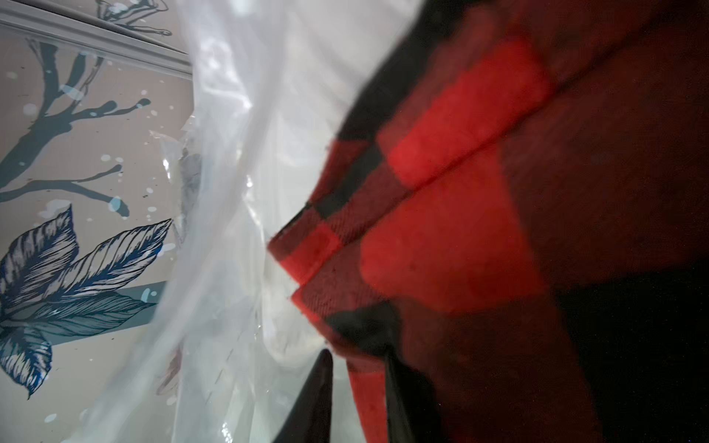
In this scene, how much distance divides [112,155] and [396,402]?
0.681 metres

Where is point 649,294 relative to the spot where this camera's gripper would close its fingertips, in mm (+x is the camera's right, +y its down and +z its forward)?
(67, -35, -38)

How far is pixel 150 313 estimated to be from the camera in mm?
560

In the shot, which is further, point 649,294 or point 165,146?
point 165,146

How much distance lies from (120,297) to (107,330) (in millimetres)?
65

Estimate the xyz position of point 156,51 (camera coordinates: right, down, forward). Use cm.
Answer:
(-40.7, -32.2, 50.9)

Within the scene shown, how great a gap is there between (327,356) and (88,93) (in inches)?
26.93

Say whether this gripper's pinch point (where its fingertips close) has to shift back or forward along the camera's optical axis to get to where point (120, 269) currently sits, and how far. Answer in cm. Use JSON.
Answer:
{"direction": "forward", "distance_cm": 42.9}

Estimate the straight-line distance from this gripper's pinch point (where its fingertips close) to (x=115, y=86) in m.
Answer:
0.690

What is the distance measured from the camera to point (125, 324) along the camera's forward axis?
536mm

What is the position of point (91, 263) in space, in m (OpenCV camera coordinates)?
(-0.527, 0.083, 0.497)

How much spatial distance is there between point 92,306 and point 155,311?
0.342 feet

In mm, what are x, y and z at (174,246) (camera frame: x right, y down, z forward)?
(-419, 58, 575)

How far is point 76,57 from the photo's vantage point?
459 millimetres

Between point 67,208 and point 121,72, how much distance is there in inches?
10.53

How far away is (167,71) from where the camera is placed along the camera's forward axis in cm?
53.9

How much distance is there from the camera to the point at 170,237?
1.870ft

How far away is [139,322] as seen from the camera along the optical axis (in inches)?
21.67

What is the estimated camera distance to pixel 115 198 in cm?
50.8

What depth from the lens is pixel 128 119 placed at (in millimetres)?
510

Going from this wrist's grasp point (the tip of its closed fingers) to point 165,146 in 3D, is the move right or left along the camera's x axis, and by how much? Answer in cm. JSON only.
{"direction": "left", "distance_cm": 42.0}

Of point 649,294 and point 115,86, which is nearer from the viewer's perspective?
point 649,294

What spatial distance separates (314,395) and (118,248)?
2.160ft

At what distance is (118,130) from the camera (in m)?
0.502
